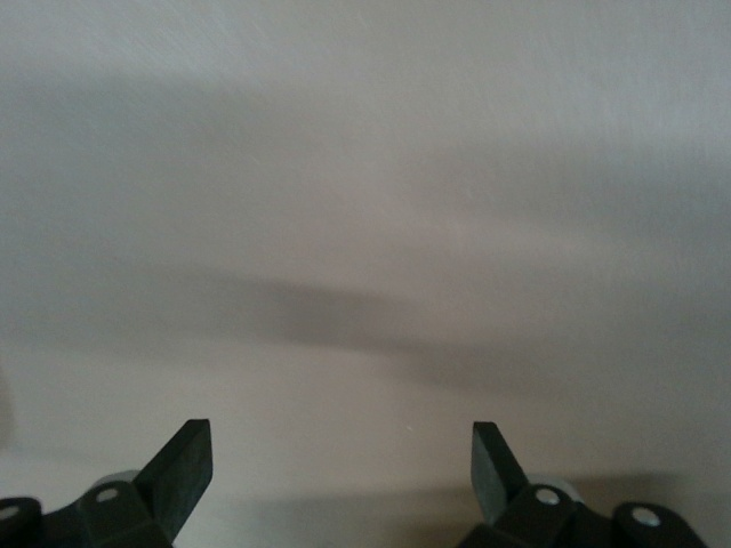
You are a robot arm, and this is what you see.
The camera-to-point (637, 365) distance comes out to 225 millimetres.
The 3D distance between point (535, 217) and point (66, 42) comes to 219 millimetres.
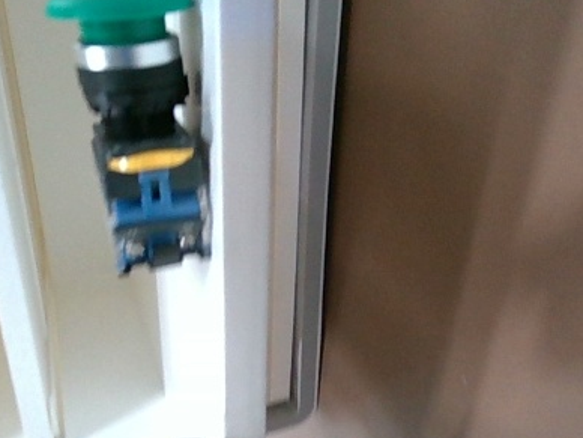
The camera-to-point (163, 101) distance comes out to 161 millimetres.
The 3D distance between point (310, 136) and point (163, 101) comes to 127 millimetres.
